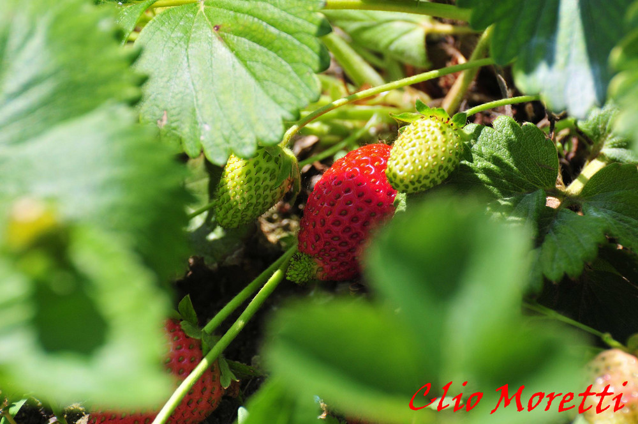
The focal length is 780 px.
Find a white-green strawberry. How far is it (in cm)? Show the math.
Location: (424, 152)
Opposite edges: (397, 190), (449, 117)
Span in pixels = √((449 - 397)² + (190 - 117)²) = 90 px
True span ≈ 1.9 cm
Distance from the camera = focal length · true span / span in pixels = 780 · 1.9 / 90 = 16.5 cm
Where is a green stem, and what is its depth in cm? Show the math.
Location: (380, 90)
Opposite edges: (284, 135), (493, 60)
Span in pixels = √((493 - 284)² + (135 - 60)²) = 222 px
True span ≈ 5.4 cm
Distance from the camera = focal length · true span / span in pixels = 780 · 5.4 / 222 = 19.0 cm
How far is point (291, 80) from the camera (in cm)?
17.1
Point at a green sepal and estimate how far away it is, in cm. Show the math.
Location: (292, 172)
Opposite edges: (287, 147), (294, 202)
Span in pixels = √((294 - 287)² + (202 - 147)²) = 55 px
True span ≈ 1.4 cm
Distance from the camera = focal length · true span / span in pixels = 780 · 1.4 / 55 = 19.9 cm
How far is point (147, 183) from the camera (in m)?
0.130
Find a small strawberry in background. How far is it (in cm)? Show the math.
Location: (343, 215)
Opposite edges: (304, 281), (381, 145)
Span in pixels = √((381 - 304)² + (281 - 145)²) = 156 px
True span ≈ 3.8 cm
Distance from the camera = focal length · true span / span in pixels = 780 · 3.8 / 156 = 19.0 cm
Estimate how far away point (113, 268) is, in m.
0.116
